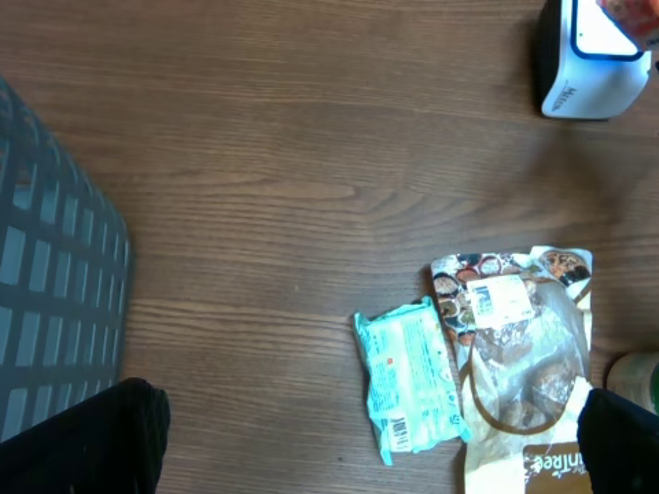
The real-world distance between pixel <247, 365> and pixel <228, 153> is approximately 20 cm.
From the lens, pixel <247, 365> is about 39 cm away.
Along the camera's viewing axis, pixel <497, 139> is 44 cm out.
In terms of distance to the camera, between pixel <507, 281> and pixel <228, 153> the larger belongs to pixel <228, 153>.
